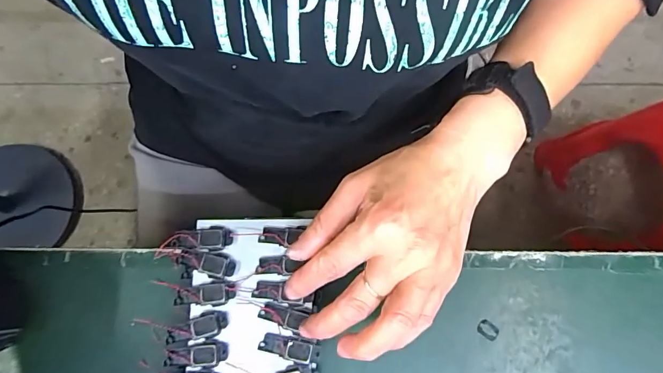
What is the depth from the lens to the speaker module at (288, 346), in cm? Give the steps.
Opposite edges: (259, 342), (317, 360)
Real size across the line of sight ~ 3.9 cm
Size in pixels = sqrt((317 - 259)**2 + (360 - 342)**2) = 61 px
Focal length ~ 420 px
Depth = focal length * real size / size in pixels = 420 * 3.9 / 61 = 26.9 cm
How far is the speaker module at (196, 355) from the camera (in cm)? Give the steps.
Opposite edges: (165, 360), (228, 352)
Real size across the line of sight ~ 4.1 cm
Size in pixels = sqrt((228 - 165)**2 + (360 - 352)**2) = 64 px
Depth = focal length * real size / size in pixels = 420 * 4.1 / 64 = 26.9 cm
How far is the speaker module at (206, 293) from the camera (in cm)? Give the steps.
Opposite edges: (177, 293), (236, 293)
Real size across the line of sight ~ 3.9 cm
Size in pixels = 236 - 177 = 59 px
Depth = focal length * real size / size in pixels = 420 * 3.9 / 59 = 27.8 cm
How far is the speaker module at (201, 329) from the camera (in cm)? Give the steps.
Opposite edges: (167, 335), (228, 320)
Real size across the line of sight ~ 4.1 cm
Size in pixels = sqrt((228 - 167)**2 + (335 - 320)**2) = 63 px
Depth = focal length * real size / size in pixels = 420 * 4.1 / 63 = 27.3 cm
